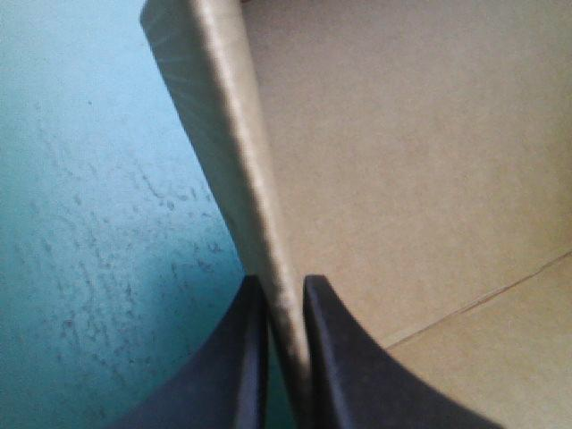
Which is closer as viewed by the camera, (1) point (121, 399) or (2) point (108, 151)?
(1) point (121, 399)

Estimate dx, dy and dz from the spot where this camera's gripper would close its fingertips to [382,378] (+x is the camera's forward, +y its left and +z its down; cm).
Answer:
(-5.0, -1.4, -0.2)

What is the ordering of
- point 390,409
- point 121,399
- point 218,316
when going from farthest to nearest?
point 218,316 → point 121,399 → point 390,409

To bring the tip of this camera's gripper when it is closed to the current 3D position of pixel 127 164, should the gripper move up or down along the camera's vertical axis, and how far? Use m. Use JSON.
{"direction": "up", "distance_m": 0.053}

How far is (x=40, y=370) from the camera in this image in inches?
10.67

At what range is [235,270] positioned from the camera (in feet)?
1.083

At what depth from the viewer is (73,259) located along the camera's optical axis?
0.984 feet

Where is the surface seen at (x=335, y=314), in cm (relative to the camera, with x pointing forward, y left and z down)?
(9.3, -1.1, 2.6)

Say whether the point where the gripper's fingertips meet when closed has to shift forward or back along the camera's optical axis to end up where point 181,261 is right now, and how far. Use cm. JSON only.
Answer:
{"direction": "forward", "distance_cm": 20.1}

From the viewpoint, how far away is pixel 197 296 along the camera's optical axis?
1.032ft

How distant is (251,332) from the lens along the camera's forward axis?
87 mm

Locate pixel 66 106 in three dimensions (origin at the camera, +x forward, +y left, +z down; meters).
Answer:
(0.340, 0.164, -0.065)

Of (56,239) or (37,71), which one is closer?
(56,239)

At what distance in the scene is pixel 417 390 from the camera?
6.7cm

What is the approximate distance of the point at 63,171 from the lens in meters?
0.320

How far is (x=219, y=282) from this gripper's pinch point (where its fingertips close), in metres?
0.211

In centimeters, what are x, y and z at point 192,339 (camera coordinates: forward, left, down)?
(30.3, 6.1, 10.0)

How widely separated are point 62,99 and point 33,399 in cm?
21.0

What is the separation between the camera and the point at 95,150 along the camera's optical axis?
0.333 meters

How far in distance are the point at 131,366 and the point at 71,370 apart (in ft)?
0.116

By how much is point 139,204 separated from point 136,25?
0.166 m

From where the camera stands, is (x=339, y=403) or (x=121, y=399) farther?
(x=121, y=399)

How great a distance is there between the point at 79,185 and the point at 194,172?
0.272 ft

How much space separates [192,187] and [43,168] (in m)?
0.104

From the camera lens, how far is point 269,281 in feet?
0.339

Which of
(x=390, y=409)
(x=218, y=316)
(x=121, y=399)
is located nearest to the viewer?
(x=390, y=409)
